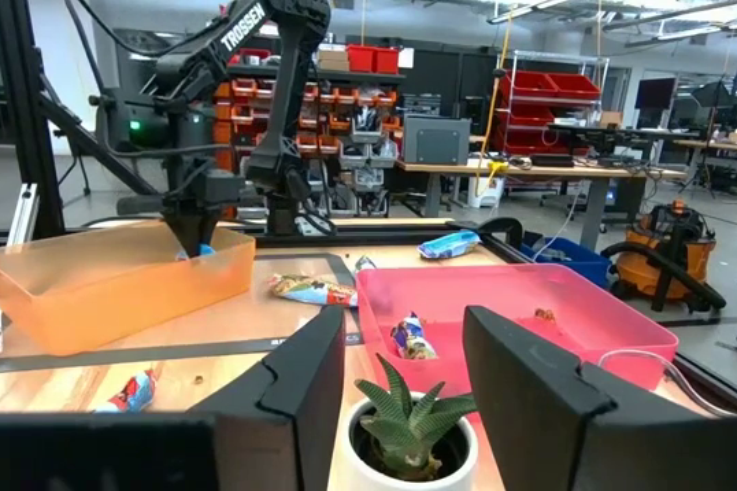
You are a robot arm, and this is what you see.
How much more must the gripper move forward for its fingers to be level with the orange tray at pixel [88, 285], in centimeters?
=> roughly 27.8 cm
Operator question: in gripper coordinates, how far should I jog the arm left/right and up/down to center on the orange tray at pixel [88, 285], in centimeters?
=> left by 26.9 cm; down by 12.5 cm
